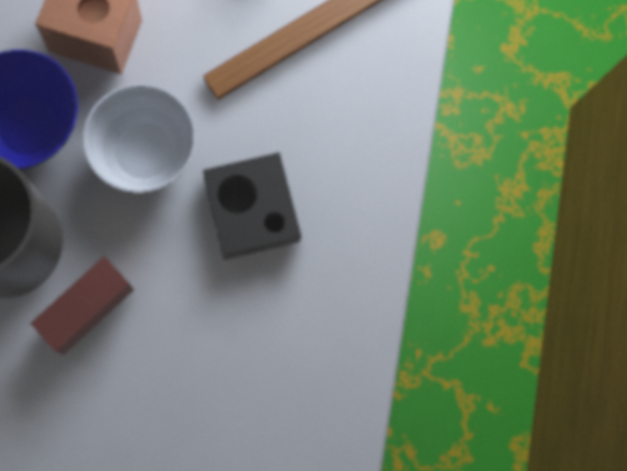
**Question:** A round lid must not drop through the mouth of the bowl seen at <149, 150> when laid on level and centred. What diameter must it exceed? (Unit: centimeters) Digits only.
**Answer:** 8.1

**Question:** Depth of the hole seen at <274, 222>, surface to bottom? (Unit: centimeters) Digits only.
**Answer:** 1.8

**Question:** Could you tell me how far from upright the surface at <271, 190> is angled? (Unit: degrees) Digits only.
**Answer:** 90

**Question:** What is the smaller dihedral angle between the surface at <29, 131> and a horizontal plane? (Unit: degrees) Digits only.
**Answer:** 0

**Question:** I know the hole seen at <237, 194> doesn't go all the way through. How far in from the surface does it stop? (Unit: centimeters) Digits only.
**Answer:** 2.0

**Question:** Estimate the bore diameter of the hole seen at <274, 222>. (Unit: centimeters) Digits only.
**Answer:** 1.6

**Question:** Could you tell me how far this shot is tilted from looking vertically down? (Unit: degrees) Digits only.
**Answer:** 12

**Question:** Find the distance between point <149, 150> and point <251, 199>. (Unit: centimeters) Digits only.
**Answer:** 8.8

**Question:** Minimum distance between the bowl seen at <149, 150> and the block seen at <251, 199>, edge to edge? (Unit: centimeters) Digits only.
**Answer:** 1.2

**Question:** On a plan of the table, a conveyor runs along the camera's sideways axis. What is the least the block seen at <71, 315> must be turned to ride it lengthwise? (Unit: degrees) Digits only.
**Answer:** 45

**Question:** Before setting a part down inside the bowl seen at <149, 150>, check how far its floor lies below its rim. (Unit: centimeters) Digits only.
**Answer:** 3.6

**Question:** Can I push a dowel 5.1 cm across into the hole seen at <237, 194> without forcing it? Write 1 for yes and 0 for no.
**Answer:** 0

